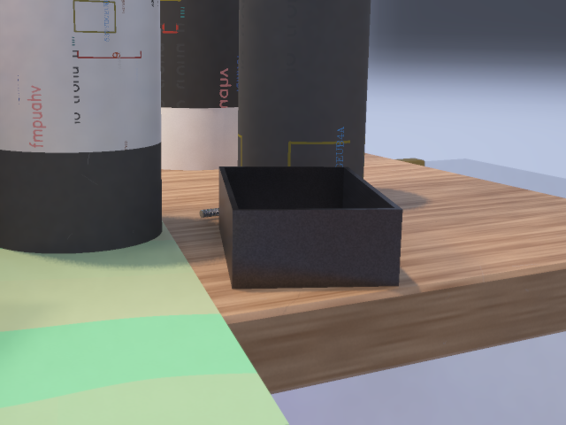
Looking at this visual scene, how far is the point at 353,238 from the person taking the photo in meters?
0.288

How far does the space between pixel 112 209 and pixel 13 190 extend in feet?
0.127

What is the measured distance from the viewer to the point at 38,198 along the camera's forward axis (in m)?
0.321

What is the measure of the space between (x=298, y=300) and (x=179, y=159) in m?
0.277

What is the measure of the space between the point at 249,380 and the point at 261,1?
0.789 feet

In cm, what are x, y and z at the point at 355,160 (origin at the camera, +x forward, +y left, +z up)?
(42.4, -3.7, 2.7)

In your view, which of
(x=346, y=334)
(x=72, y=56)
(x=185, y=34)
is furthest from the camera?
(x=185, y=34)

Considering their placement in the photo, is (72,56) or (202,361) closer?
(202,361)

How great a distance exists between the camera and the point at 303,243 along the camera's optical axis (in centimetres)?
28.6

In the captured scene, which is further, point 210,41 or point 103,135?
point 210,41

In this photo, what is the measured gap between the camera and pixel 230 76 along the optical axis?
0.535 metres

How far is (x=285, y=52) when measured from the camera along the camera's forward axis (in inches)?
15.76

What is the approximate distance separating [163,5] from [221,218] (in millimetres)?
214

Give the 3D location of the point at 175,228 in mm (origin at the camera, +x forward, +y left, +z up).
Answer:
(374, 48, -7)

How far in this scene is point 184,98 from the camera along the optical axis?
1.728ft

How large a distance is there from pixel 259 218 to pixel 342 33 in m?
0.154

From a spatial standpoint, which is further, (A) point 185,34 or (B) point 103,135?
(A) point 185,34

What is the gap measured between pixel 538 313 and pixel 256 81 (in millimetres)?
177

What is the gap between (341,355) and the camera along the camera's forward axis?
0.924ft

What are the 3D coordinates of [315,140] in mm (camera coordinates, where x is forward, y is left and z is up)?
(408, -16, 36)

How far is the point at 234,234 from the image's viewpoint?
28.2 cm

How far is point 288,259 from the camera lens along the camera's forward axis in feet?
0.940

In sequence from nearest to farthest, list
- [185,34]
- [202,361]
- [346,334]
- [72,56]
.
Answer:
[202,361], [346,334], [72,56], [185,34]
